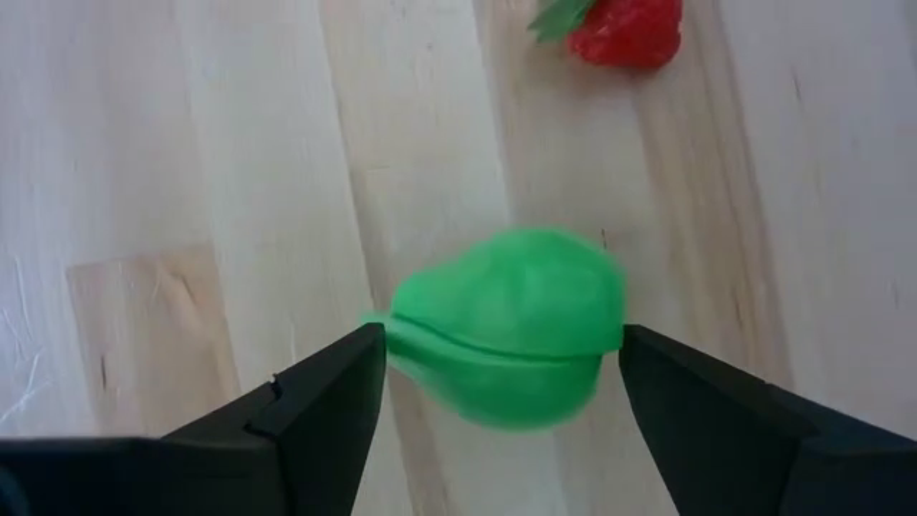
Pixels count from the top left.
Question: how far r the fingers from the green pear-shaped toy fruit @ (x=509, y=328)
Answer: 0.005 m

